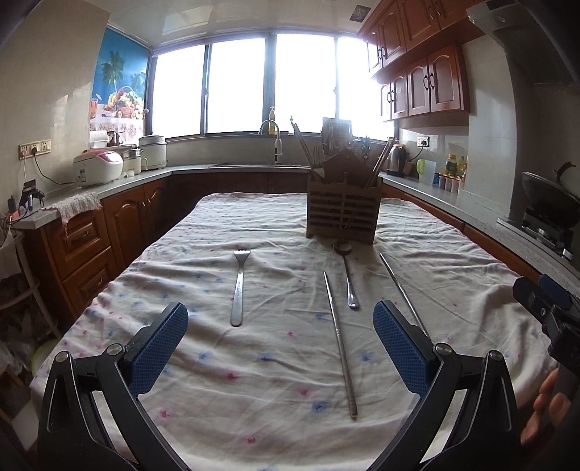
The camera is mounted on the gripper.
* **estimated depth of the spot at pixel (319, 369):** 0.171 m
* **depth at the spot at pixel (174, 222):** 1.569 m
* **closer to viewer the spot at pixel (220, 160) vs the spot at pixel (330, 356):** the spot at pixel (330, 356)
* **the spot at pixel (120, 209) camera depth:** 0.929 m
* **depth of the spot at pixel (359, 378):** 0.158 m
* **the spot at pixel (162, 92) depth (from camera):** 1.818 m
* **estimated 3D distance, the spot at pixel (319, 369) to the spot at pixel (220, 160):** 2.048 m
